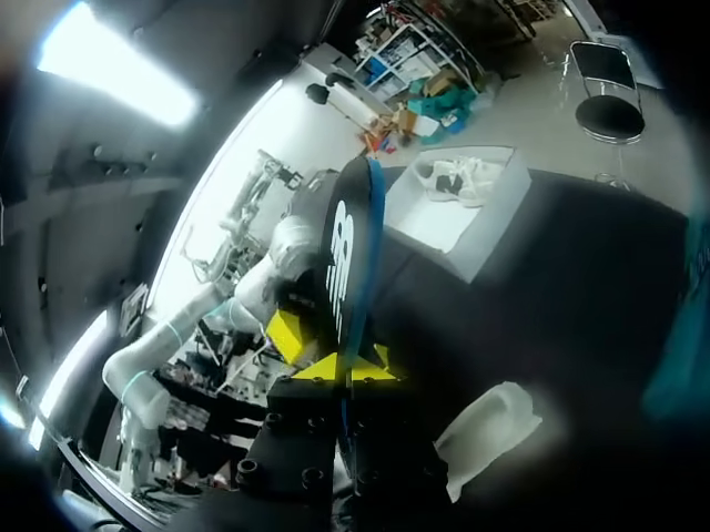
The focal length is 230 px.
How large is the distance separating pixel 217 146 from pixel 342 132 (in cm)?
250.8

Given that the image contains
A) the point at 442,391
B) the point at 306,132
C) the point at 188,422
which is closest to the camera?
the point at 442,391

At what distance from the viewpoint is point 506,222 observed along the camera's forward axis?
388 mm

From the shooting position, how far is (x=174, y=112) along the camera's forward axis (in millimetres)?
2139

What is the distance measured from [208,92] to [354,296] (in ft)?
15.578

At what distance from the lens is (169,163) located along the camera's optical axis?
9.891ft

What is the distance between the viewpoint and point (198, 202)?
12.641 ft

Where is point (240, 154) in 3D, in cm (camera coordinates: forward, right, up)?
(383.6, -209.1, 221.6)

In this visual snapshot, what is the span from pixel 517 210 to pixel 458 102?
2.969 metres

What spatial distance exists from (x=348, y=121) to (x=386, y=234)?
449.0 centimetres

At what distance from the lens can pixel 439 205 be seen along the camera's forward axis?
0.609 meters

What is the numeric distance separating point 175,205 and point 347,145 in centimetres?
369.8

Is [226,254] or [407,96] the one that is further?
[407,96]

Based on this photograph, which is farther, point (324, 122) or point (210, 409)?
point (324, 122)

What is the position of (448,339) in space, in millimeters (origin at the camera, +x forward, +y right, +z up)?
(390, 186, -131)

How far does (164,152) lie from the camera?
270.6 cm

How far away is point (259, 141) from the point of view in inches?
151.83

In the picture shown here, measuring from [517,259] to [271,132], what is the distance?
15.609 ft

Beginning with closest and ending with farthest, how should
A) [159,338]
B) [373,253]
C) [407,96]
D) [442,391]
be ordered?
[373,253] < [442,391] < [159,338] < [407,96]

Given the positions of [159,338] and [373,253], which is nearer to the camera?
[373,253]

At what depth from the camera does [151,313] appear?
379.0 cm

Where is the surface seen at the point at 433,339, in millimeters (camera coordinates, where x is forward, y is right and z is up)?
(419, 166, -138)

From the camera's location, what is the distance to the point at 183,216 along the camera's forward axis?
12.093 feet
